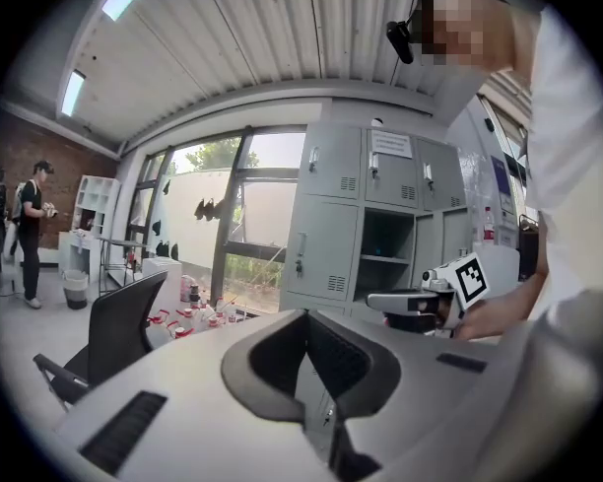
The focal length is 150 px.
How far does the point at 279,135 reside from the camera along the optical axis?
1.572 m

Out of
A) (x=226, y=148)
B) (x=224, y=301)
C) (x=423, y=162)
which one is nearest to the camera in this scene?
(x=423, y=162)

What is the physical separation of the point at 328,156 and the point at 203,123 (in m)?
2.031

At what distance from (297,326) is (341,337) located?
0.035 m

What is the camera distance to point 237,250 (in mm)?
1485

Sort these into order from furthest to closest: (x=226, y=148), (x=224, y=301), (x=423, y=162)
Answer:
(x=226, y=148) → (x=224, y=301) → (x=423, y=162)

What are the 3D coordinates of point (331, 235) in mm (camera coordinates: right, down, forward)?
(130, -25, 634)

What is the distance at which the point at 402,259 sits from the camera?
0.625 m

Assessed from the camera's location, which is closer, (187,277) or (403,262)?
(403,262)

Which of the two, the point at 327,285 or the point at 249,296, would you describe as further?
the point at 249,296

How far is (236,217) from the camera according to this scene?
61.06 inches

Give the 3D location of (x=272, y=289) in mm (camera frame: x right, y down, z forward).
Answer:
(-293, 487, 1447)

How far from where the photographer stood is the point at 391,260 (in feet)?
2.070

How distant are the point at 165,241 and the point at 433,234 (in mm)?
2832

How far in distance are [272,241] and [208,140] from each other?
1896 millimetres

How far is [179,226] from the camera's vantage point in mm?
1710

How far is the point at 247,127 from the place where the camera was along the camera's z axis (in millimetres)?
1559

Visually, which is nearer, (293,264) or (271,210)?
(293,264)

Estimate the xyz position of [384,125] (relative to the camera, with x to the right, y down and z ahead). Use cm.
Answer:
(76.1, -105.9, 104.7)

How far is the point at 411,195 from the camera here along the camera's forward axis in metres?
0.584

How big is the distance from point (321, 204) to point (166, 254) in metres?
2.307

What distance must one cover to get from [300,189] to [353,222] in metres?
0.285

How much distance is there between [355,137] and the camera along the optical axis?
0.647 meters
